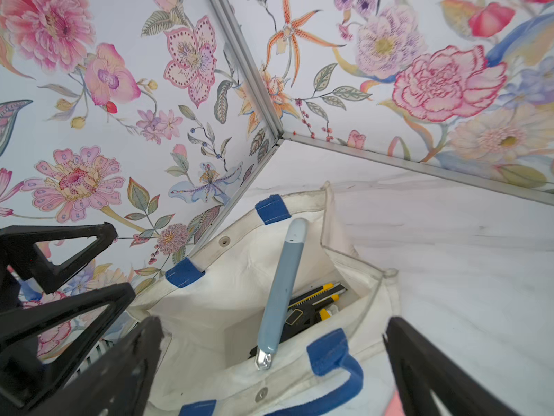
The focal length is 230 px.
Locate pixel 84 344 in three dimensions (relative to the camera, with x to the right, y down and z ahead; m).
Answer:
(-0.126, 0.082, 0.151)

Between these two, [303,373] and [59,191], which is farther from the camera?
[59,191]

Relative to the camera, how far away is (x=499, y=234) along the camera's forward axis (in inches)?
15.46

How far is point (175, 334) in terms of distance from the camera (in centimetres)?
29.3

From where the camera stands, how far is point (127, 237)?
0.550 metres

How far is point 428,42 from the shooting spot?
36.1 centimetres

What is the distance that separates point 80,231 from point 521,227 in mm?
601

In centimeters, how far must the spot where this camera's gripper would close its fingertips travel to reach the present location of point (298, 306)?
33.9

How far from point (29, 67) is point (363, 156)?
653mm

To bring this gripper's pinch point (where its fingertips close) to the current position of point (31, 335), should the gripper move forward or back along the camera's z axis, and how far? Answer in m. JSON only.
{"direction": "forward", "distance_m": 0.026}

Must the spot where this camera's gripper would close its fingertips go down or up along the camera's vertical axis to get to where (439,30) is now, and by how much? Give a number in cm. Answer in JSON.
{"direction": "up", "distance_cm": 29.4}

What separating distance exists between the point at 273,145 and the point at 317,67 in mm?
310

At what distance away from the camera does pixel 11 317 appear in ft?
0.400

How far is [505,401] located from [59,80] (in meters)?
0.776

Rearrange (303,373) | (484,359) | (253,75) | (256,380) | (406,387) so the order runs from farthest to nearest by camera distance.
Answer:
1. (253,75)
2. (484,359)
3. (256,380)
4. (303,373)
5. (406,387)

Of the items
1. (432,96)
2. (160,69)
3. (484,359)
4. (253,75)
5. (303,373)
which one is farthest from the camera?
(253,75)

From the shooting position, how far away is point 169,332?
0.284m

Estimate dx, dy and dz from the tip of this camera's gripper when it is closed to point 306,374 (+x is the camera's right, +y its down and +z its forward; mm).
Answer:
(28, 93, 119)

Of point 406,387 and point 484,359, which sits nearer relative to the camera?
point 406,387

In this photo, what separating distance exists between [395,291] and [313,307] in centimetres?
22.3

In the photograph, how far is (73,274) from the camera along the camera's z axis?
0.219 m

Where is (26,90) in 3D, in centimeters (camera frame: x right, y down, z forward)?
(-39.6, -17.2, 35.0)

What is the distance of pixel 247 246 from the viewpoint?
1.055 ft

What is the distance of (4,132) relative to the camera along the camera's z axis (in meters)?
0.350

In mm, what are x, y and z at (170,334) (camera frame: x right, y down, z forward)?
(-130, 142, 284)

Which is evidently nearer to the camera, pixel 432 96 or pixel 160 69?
pixel 432 96

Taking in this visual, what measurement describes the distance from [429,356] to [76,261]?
27.9 cm
